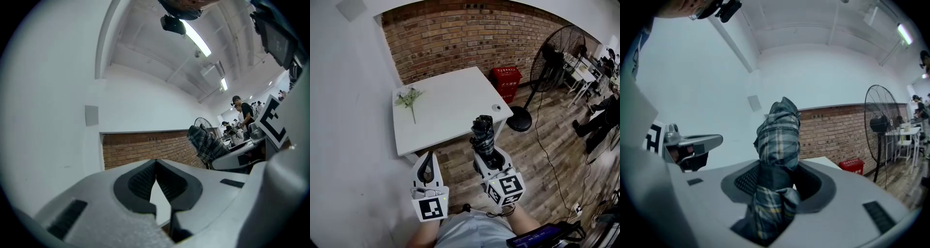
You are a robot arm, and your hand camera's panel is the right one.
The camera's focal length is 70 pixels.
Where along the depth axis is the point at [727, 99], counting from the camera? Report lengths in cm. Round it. 60 centimetres.
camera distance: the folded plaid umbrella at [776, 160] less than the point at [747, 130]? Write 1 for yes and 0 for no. 1
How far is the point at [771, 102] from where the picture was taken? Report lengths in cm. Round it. 108 centimetres.
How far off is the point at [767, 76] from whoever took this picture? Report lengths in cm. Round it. 116 centimetres.
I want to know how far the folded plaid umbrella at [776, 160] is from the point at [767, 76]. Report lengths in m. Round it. 1.41 metres.
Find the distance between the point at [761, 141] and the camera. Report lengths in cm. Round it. 10 centimetres.
